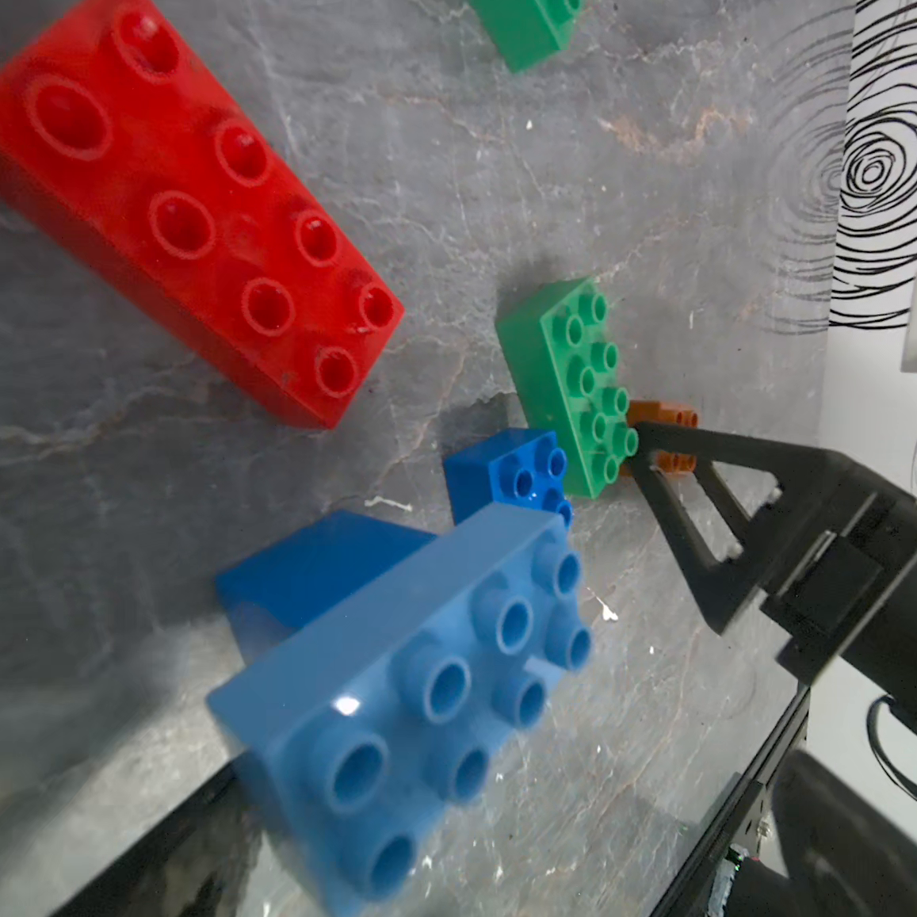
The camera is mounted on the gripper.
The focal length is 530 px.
- Estimate how far from the lens the light blue brick at (417, 694) is. Report lengths in meters. No need to be exact. Leave out the unit.
= 0.08
- Estimate how far from the lens the darker blue brick at (311, 569) is. Report lengths in meters. No need to be exact. Leave out the unit.
= 0.11
- Need to know: does aligning with the light blue brick at (417, 694) require a leftward move of the jaws? Return a boolean.
= True
- Is the darker blue brick at (311, 569) located at the right of the gripper, in this picture? Return a boolean.
= False
